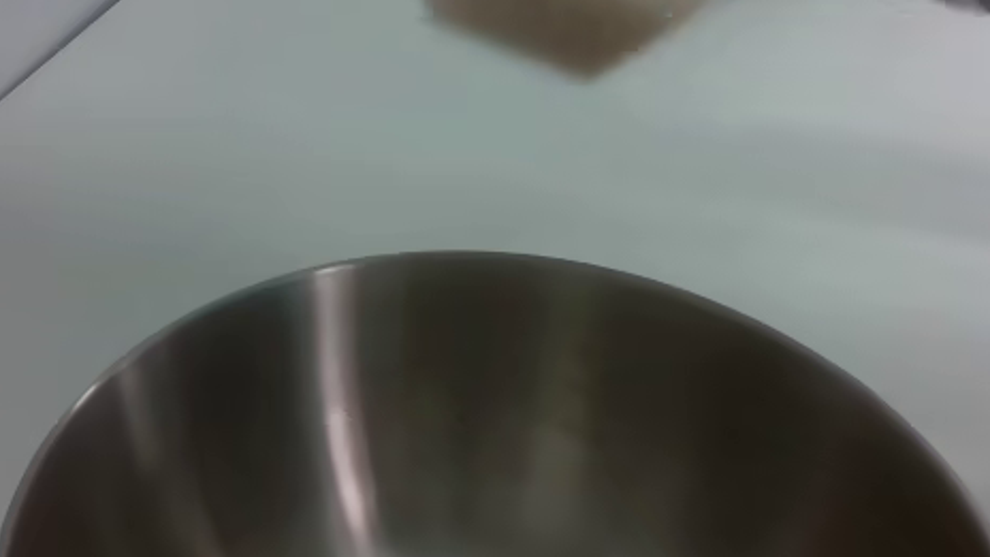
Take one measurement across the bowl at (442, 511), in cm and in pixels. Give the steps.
Actual size ≈ 21.4 cm
Edge pixels: (11, 511), (971, 511)
Size in pixels = 971 − 11 = 960 px
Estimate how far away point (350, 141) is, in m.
0.60
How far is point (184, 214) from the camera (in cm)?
55.5
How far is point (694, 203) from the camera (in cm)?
55.5
